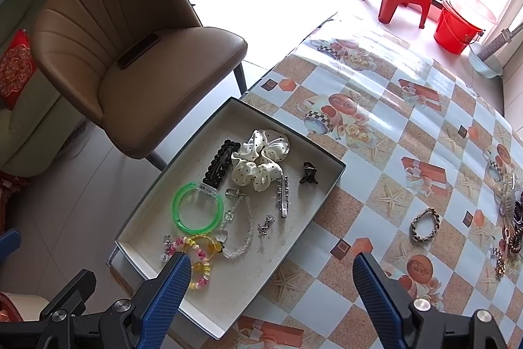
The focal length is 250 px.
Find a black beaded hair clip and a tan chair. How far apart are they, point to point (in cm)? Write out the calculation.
Black beaded hair clip: pixel (220, 162), depth ≈ 35.8 cm
Tan chair: pixel (127, 59), depth ≈ 62.9 cm
Gap across the image ≈ 57.1 cm
Depth gap = 62.9 - 35.8 = 27.1 cm
Total distance = √(gap across the image² + depth gap²) = √(57.1² + 27.1²) = 63.2 cm
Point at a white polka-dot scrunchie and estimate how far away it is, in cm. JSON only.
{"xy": [262, 161], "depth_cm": 34.4}
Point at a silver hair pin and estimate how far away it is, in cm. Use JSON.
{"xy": [284, 196], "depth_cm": 33.9}
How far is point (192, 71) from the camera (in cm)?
59.3
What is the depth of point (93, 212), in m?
0.958
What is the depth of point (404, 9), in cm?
129.1
